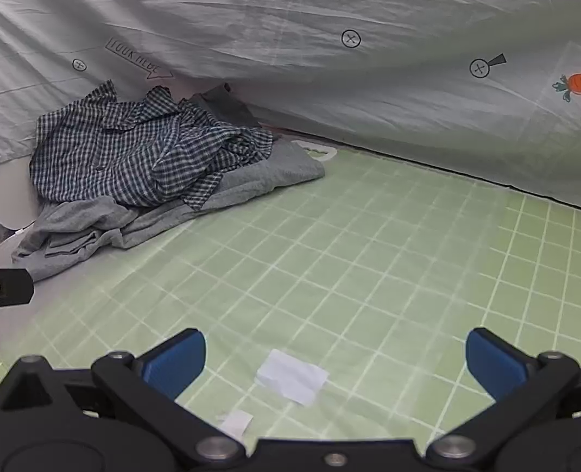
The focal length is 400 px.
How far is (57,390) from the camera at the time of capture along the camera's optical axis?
70mm

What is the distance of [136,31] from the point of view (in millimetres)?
602

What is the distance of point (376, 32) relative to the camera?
49.4 cm

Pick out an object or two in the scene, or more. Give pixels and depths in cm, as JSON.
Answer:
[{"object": "mat", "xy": [412, 246], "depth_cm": 44.5}]

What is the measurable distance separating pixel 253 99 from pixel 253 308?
42.7 centimetres

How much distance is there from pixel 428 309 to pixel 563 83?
32.6cm

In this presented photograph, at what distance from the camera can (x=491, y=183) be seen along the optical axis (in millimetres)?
521

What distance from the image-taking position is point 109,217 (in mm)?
501

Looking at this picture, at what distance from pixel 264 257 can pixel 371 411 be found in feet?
0.73

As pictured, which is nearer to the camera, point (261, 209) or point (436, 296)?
point (436, 296)

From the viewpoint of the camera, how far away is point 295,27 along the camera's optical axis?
55.0 centimetres

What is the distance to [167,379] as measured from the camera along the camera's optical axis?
0.10 metres

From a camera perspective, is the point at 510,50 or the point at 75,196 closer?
the point at 510,50

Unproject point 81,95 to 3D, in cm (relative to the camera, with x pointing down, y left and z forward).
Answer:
(-24.6, 38.3, 63.1)

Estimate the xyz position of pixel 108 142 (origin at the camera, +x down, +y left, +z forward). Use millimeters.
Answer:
(-158, 317, 636)

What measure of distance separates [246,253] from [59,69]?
483 millimetres

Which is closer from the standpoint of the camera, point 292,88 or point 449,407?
point 449,407

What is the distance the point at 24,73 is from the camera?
534 millimetres
